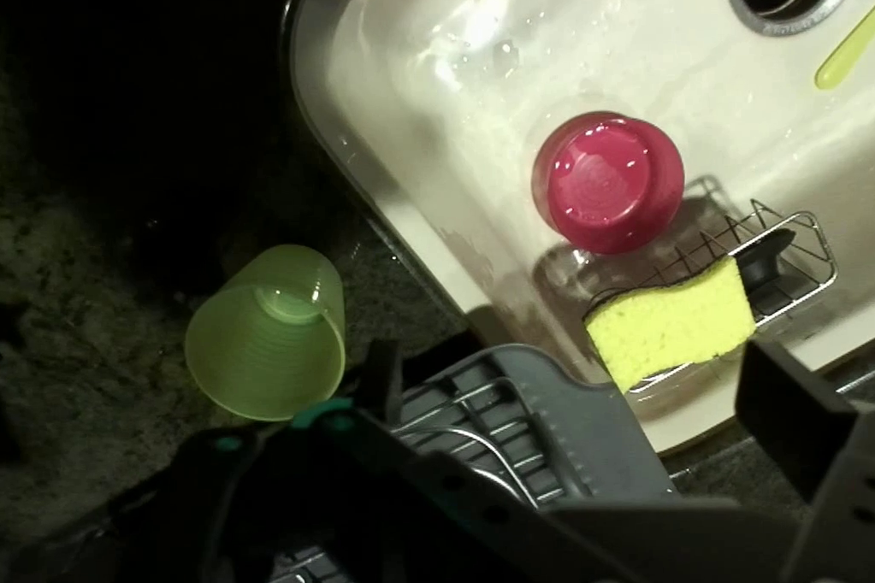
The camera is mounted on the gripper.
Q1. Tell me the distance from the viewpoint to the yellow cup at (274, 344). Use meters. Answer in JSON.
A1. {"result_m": 0.312}

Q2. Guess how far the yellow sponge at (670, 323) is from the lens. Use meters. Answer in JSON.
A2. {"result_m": 0.461}

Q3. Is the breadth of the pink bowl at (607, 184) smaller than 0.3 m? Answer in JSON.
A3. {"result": true}

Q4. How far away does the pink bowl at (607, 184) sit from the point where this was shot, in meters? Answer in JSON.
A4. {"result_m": 0.578}

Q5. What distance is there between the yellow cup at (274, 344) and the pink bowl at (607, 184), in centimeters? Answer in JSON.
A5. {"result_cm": 37.6}

